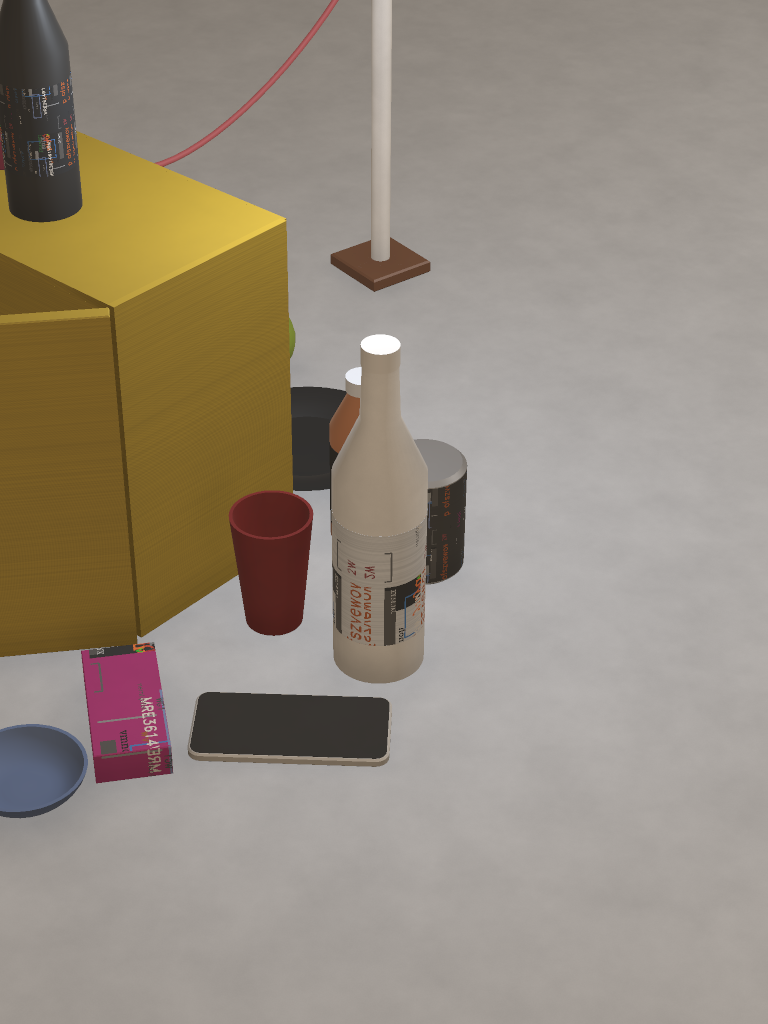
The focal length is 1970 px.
Along the camera's viewing axis, the phone at (291, 729) is 156 centimeters out.
The range from the camera to the bowl at (38, 769) is 153 centimeters.
The depth of the box at (126, 713) is 155 centimeters.
The camera is separated from the bottle at (379, 530) by 153 centimeters.
The distance from the bowl at (38, 769) to the box at (126, 713) is 8 centimeters.
The range from the camera to the spot at pixel (239, 923) is 141 centimeters.
